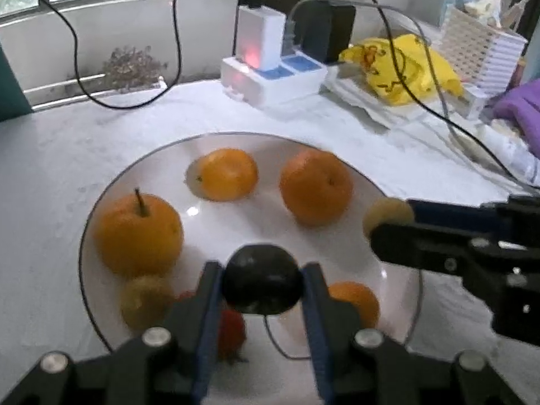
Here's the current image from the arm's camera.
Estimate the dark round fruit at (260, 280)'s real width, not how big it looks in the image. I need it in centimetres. 2.7 centimetres
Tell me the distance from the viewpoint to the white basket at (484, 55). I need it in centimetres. 33.6 centimetres
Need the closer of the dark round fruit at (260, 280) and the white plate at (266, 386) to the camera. the dark round fruit
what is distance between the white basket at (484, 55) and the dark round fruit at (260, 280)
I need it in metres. 0.411 metres
